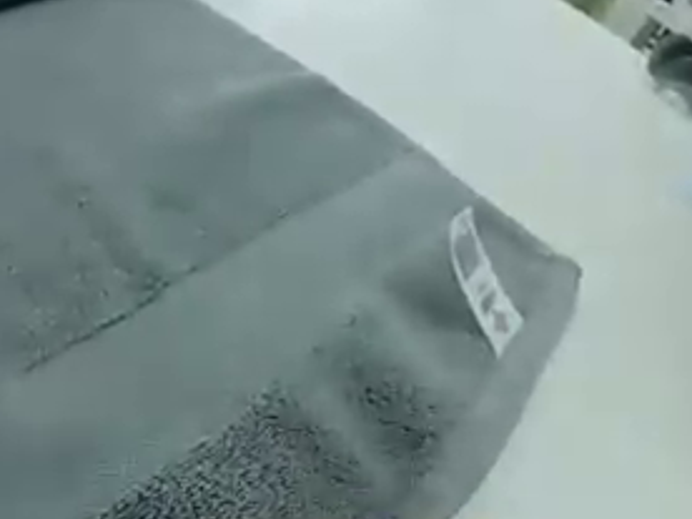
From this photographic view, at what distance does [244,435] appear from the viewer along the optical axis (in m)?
0.13

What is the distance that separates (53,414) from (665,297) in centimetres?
27.2

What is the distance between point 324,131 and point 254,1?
15.7 centimetres

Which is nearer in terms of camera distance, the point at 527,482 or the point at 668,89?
the point at 527,482

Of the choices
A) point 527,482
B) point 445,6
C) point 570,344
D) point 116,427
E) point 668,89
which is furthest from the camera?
point 668,89

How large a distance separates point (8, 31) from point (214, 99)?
0.13 m

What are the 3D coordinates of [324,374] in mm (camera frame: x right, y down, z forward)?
(-6, 32, 147)

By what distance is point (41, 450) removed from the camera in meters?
0.11

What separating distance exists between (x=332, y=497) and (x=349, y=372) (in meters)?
0.04

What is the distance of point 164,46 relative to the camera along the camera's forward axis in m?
0.24

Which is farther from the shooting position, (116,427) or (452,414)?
(452,414)

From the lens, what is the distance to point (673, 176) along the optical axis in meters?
0.38

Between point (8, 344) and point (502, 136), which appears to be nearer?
point (8, 344)

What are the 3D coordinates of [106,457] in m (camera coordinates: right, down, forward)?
(-0.058, 0.046, 0.111)

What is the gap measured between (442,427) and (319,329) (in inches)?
1.83

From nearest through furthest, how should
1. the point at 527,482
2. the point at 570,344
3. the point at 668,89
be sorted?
1. the point at 527,482
2. the point at 570,344
3. the point at 668,89

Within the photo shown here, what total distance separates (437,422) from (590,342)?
86 mm

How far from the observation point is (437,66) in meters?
0.34

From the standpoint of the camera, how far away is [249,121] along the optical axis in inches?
8.59

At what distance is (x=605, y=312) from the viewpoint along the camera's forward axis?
211 millimetres

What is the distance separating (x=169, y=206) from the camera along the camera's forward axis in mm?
170

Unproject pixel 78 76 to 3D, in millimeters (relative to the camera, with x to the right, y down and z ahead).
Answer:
(-118, -81, 203)

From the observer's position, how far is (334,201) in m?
0.20
